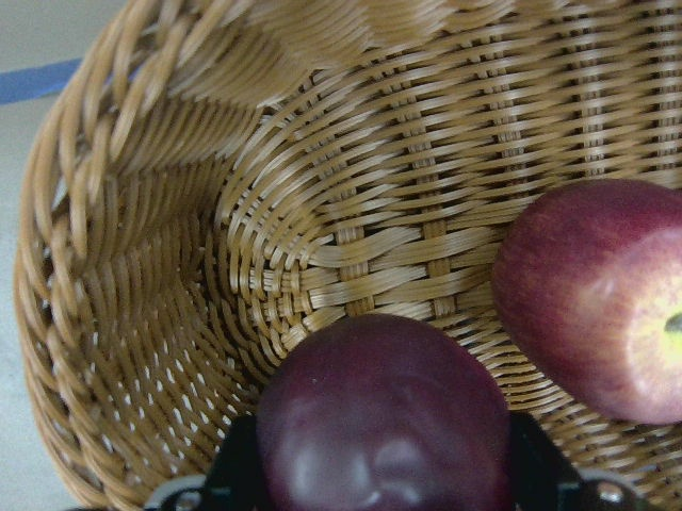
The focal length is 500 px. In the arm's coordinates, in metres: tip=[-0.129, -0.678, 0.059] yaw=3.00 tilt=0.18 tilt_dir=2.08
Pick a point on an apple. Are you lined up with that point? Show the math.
Apple: at (586, 279)
Spot straight below the gripper: (358, 364)
Error right in the image ~ 0.057 m
Error up in the image ~ 0.053 m
Image right, in the arm's axes = (cos(yaw), sin(yaw)) = (cos(3.00), sin(3.00)) = (-0.990, 0.141)
Image up, in the arm's axes = (-sin(yaw), cos(yaw)) = (-0.141, -0.990)
Move = error right * image right + error up * image up = 0.057 * (-0.990, 0.141) + 0.053 * (-0.141, -0.990) = (-0.064, -0.044) m
New position = tip + move = (-0.129, -0.678) + (-0.064, -0.044) = (-0.193, -0.722) m
Distance to move = sqrt((-0.064)**2 + (-0.044)**2) = 0.078 m
Lined up (within 0.02 m)? 0.078 >= 0.02, so no
